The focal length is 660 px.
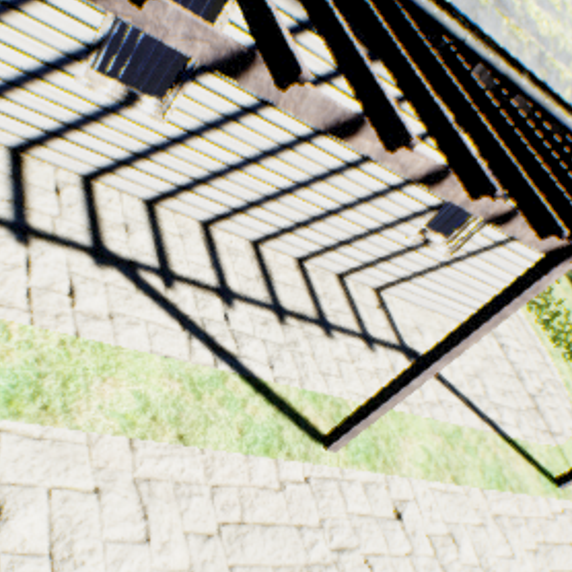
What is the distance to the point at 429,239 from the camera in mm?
9964

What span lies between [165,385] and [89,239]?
1819 mm

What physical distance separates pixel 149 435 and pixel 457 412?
17.5ft

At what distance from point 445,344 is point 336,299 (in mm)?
3349

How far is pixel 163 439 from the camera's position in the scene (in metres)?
5.48

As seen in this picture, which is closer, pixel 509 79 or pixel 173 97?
pixel 173 97

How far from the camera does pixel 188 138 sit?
7.50 metres

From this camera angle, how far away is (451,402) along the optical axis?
30.9ft

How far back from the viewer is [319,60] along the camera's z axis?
7332 millimetres

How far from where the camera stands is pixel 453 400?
951 centimetres

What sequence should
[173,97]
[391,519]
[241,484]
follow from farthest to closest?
1. [173,97]
2. [391,519]
3. [241,484]

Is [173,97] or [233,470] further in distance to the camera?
[173,97]

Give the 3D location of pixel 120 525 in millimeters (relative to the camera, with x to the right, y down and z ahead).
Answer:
(-1237, 1796, 4600)

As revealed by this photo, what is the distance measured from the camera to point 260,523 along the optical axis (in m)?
5.50

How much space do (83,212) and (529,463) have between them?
7178mm

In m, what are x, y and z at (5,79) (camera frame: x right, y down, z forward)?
(-2.68, -1.90, 6.44)

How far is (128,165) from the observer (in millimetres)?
7506

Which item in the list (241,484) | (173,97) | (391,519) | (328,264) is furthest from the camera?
(328,264)

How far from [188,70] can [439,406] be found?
534 centimetres

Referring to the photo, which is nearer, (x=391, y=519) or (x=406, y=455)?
(x=391, y=519)

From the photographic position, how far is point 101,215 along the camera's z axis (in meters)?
7.18

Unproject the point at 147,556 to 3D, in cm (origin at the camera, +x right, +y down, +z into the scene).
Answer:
(-103, 201, 456)

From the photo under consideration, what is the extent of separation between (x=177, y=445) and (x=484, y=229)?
627cm
